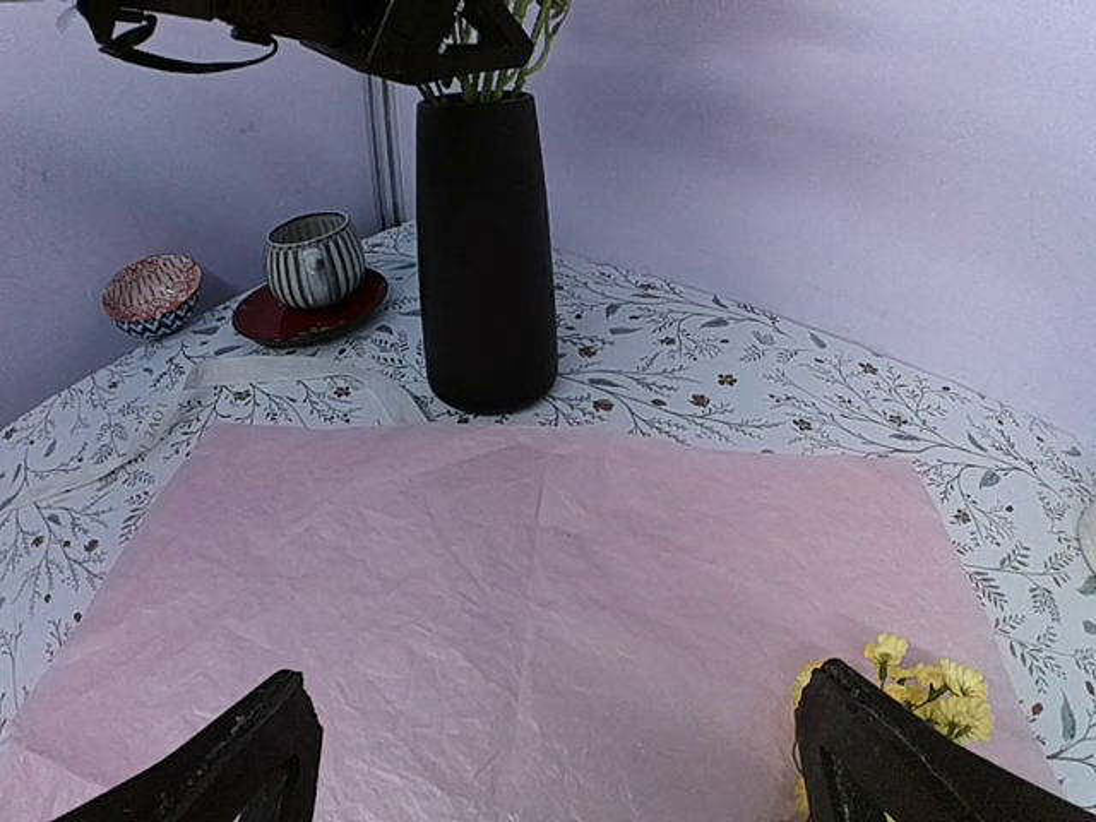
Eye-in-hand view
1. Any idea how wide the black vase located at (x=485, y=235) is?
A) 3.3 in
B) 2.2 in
A) 3.3 in
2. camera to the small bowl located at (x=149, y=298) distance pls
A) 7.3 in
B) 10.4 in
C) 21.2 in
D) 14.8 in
C) 21.2 in
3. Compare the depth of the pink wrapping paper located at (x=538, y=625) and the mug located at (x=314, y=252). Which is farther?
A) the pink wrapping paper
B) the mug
B) the mug
